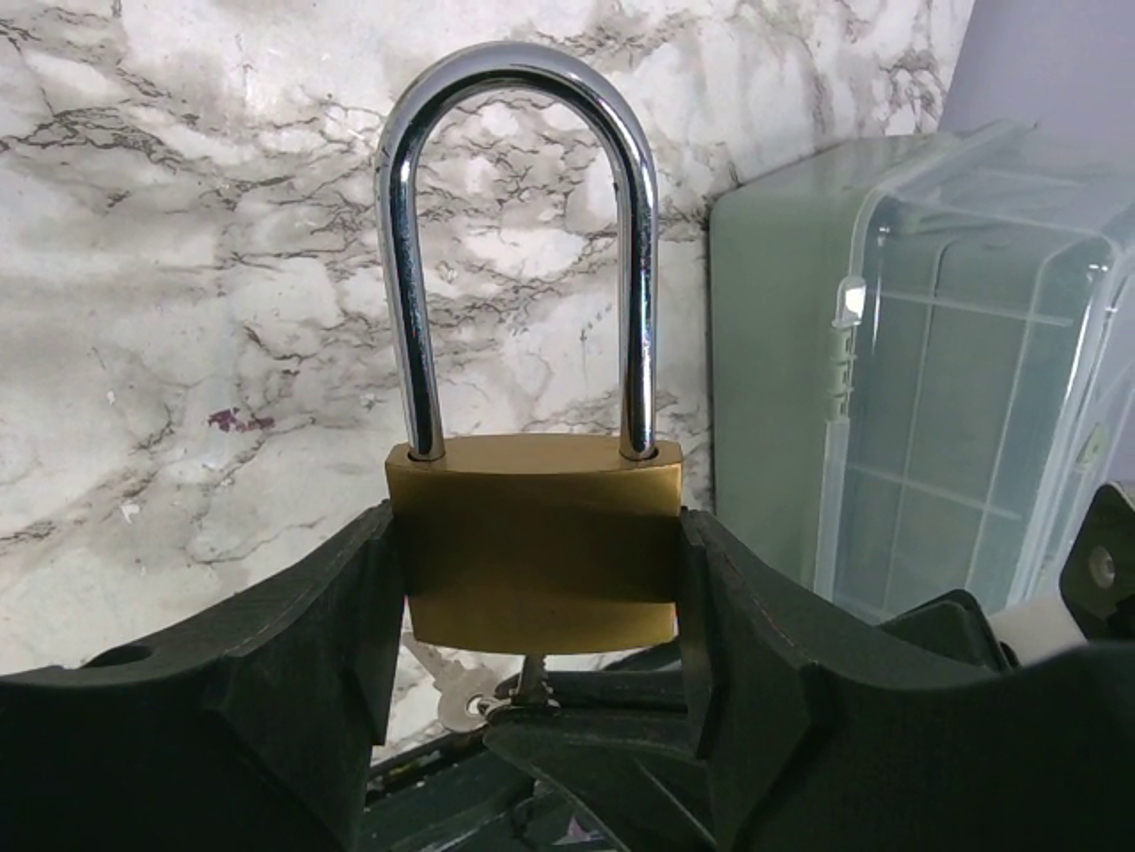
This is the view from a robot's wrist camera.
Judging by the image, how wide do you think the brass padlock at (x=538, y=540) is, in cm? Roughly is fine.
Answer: 4 centimetres.
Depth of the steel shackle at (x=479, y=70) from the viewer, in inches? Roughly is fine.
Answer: 4 inches.
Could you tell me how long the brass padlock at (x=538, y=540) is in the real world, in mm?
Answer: 114 millimetres.
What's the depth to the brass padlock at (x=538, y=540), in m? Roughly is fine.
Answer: 0.14 metres.
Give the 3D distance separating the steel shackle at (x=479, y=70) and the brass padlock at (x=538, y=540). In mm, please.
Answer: 83 millimetres.
